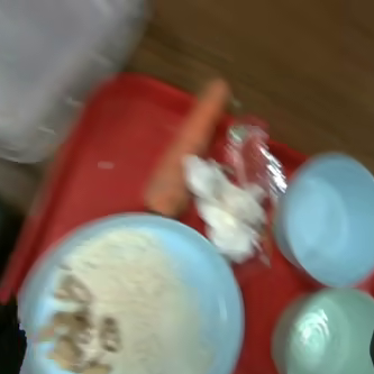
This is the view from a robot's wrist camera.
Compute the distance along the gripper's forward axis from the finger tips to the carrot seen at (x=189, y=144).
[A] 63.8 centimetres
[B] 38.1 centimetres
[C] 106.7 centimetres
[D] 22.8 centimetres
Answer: D
